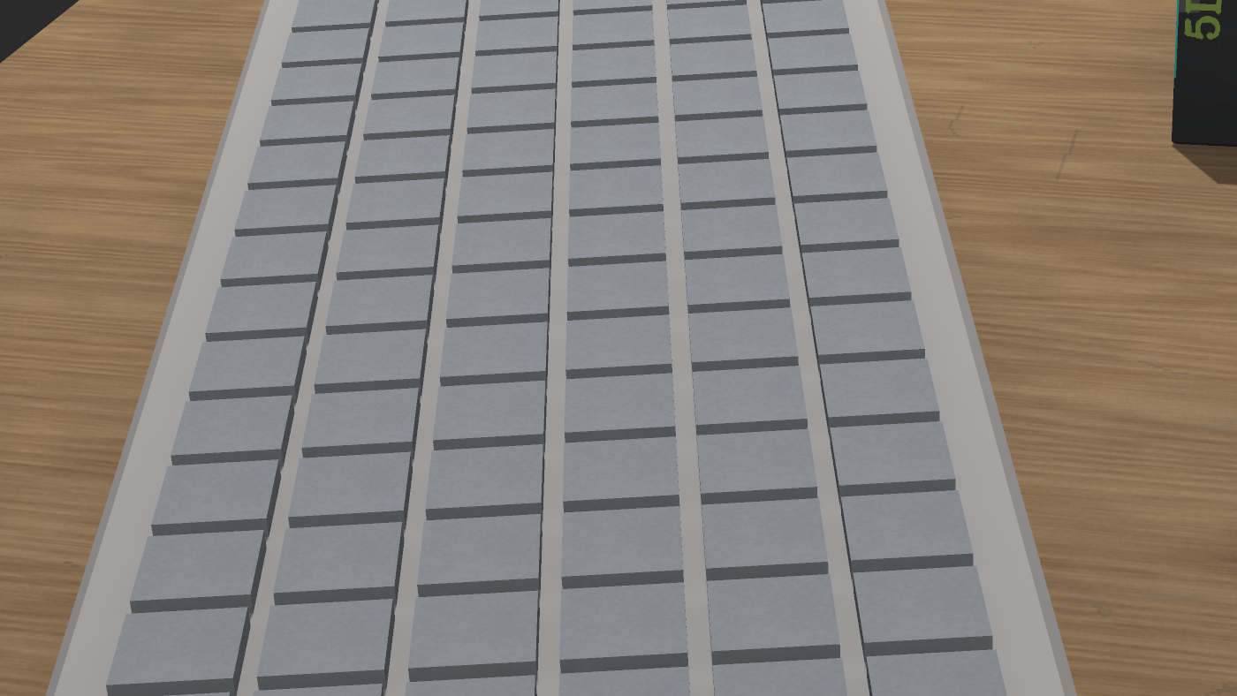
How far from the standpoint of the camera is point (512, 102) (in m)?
0.489

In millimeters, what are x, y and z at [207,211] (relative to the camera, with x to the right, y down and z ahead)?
(-72, -24, 461)

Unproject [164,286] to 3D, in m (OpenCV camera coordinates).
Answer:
(-0.081, -0.011, 0.468)

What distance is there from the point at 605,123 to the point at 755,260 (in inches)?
2.61

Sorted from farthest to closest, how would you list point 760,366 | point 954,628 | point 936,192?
point 936,192 > point 760,366 > point 954,628

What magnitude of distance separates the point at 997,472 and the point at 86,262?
7.47 inches

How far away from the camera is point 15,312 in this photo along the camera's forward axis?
0.462 meters

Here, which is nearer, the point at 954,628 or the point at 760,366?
the point at 954,628

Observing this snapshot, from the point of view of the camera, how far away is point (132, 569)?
14.12 inches

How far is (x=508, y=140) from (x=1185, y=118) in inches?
5.01

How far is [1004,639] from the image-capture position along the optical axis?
0.331 metres

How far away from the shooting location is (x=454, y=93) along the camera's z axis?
497 millimetres

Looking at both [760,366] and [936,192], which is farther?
[936,192]

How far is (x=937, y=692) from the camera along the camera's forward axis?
317mm

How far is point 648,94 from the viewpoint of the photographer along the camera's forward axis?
488mm

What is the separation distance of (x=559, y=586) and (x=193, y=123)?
0.216 meters

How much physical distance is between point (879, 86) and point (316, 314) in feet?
0.418

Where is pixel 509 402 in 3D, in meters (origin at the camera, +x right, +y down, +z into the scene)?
(-0.016, 0.008, 0.387)

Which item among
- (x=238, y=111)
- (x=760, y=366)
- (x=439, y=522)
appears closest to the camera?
(x=439, y=522)

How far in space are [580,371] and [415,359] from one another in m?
0.026

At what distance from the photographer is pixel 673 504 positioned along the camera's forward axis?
1.188ft

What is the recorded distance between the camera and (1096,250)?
45.7 cm
